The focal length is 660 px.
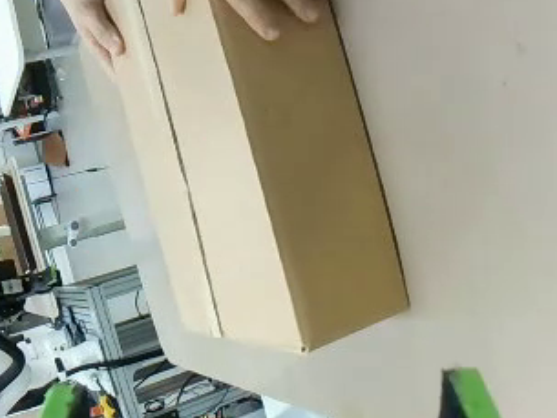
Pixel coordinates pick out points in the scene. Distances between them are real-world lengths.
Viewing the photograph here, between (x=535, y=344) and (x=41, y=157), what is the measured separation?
560.7 centimetres

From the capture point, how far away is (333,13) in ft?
1.630

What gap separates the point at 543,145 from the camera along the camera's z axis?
364 millimetres

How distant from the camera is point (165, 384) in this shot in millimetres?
2565

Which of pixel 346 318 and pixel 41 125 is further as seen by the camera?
pixel 41 125

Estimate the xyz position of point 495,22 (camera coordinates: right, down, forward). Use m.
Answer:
(0.130, -0.110, 0.368)

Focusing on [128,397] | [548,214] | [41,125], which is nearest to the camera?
[548,214]

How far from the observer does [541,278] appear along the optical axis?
38.9 centimetres

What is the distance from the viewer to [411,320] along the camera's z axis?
513mm

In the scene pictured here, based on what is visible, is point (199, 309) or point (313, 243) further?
point (199, 309)

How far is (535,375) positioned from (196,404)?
7.188 ft

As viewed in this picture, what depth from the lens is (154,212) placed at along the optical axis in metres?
0.657

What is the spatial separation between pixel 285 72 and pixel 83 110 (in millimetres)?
4121

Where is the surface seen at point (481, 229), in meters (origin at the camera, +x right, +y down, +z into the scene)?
(0.135, 0.013, 0.426)

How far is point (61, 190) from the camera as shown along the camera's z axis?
5440mm

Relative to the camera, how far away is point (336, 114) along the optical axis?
0.488 metres

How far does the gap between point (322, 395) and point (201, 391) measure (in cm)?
192.6

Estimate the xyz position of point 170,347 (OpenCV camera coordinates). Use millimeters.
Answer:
(-183, 238, 1104)

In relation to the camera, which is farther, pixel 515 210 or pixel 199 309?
pixel 199 309

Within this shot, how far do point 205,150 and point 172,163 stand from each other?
0.078 m

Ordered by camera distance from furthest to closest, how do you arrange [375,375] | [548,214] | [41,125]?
[41,125] → [375,375] → [548,214]

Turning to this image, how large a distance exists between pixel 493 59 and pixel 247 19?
0.175 metres

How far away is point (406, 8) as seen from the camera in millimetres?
428
